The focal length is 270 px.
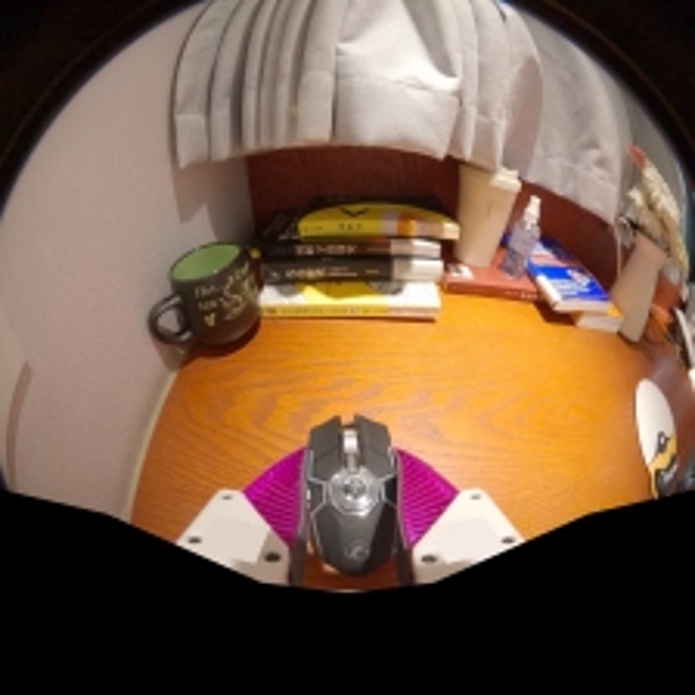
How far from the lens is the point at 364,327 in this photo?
1.009 feet

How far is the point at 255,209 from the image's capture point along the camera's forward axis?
0.43 metres

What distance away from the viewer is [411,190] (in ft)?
1.31

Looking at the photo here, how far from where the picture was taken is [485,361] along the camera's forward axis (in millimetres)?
271

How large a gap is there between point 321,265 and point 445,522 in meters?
0.29

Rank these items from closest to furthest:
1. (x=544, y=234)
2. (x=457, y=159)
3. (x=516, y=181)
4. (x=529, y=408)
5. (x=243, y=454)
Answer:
1. (x=243, y=454)
2. (x=529, y=408)
3. (x=516, y=181)
4. (x=457, y=159)
5. (x=544, y=234)

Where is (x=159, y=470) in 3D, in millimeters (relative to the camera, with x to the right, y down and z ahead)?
(-173, 114, 183)

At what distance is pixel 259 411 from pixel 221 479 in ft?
0.24

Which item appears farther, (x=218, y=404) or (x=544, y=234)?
(x=544, y=234)

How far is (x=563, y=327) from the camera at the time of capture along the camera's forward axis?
1.029 ft

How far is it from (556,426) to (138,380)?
0.42m

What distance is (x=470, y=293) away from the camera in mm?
351

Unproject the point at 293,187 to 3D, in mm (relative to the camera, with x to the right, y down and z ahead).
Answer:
(-94, -272, 402)

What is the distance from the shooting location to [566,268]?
0.34m

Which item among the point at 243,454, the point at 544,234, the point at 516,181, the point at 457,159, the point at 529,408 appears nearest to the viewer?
the point at 243,454

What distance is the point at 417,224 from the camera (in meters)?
0.30

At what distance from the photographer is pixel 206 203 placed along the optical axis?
0.931ft

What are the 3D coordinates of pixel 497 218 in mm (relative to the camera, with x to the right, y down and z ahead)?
(206, -176, 302)

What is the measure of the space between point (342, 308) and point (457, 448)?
0.626 feet

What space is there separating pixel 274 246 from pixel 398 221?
0.513 feet

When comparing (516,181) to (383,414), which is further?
(516,181)

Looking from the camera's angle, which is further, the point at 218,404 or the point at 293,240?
the point at 293,240

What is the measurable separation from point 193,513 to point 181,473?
0.04m
